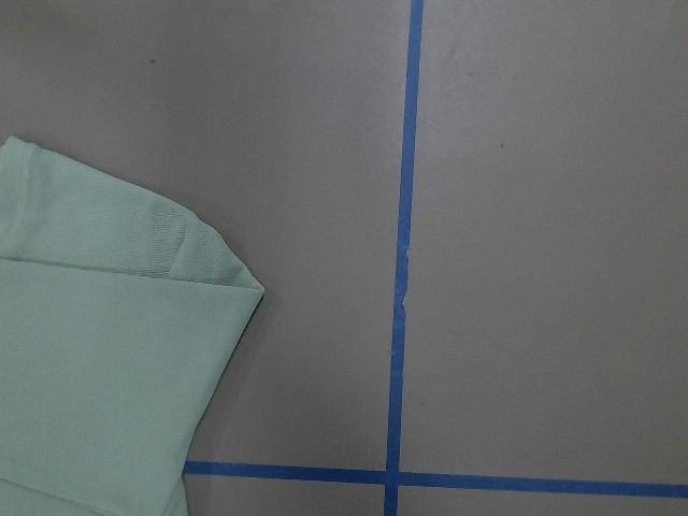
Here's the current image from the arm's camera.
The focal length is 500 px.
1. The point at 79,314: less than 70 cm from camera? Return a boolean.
true
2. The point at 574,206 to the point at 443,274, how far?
about 11.9 cm
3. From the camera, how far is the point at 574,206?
about 39.8 cm
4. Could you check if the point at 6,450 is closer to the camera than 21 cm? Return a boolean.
false
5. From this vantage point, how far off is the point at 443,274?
about 39.4 cm
